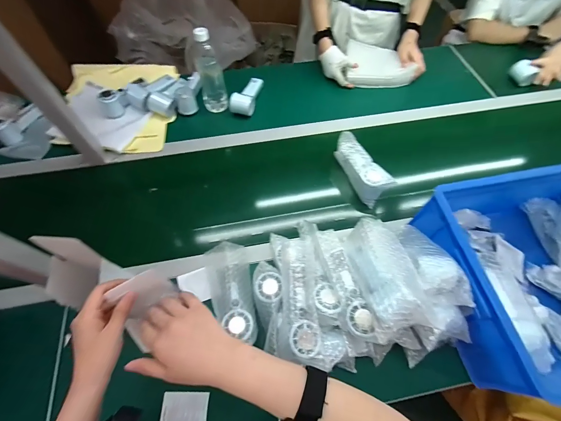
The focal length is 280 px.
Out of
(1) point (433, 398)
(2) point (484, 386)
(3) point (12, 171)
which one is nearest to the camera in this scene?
(2) point (484, 386)

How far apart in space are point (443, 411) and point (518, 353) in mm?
1020

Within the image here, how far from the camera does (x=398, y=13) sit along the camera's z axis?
2.982ft

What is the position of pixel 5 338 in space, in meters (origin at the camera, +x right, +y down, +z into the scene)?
(-0.540, 0.252, 0.542)

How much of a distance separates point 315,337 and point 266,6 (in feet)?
6.255

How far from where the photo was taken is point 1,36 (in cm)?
46.7

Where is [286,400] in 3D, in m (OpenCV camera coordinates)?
(0.006, 0.193, 0.281)

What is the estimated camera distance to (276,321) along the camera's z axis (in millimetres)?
495

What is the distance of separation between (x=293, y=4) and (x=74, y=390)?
205.3 cm

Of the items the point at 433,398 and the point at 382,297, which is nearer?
the point at 382,297

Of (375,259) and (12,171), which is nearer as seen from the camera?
(375,259)

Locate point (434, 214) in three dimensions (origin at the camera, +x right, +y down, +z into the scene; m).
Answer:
(0.301, 0.008, 0.539)

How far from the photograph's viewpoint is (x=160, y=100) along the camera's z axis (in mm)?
762

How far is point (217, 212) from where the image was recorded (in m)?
1.052

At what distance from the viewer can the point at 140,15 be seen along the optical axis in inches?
55.63

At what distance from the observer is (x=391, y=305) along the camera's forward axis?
1.284ft

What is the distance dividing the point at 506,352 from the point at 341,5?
3.158 feet

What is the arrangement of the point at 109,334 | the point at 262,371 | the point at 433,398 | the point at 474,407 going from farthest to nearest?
the point at 433,398, the point at 474,407, the point at 109,334, the point at 262,371

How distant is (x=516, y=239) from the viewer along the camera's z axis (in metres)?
0.639

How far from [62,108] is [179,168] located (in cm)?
33.6

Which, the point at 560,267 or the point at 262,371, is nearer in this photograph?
the point at 262,371

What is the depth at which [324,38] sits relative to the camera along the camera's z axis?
855 millimetres

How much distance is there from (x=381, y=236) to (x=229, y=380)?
0.330 m
